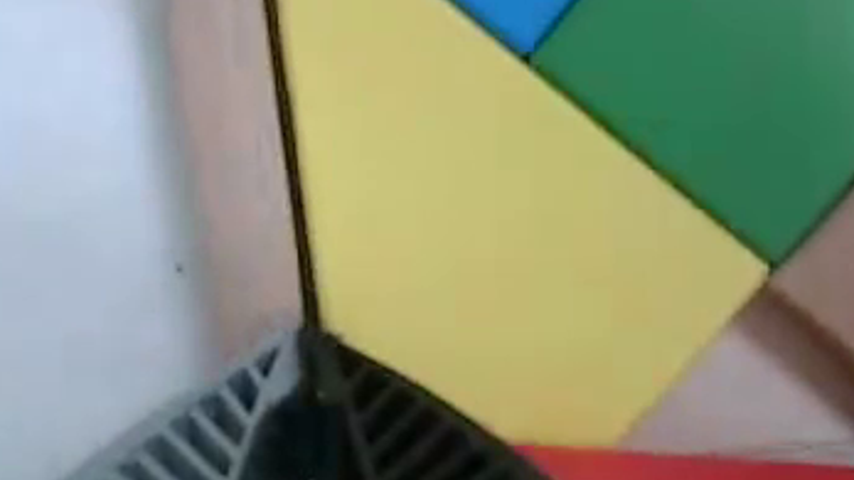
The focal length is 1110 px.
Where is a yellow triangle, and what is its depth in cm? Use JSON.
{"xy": [500, 254], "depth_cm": 11.6}
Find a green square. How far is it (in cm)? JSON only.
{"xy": [778, 16], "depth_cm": 11.0}
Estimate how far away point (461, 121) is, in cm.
11.2
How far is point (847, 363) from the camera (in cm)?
12.3
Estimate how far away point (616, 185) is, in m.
0.11
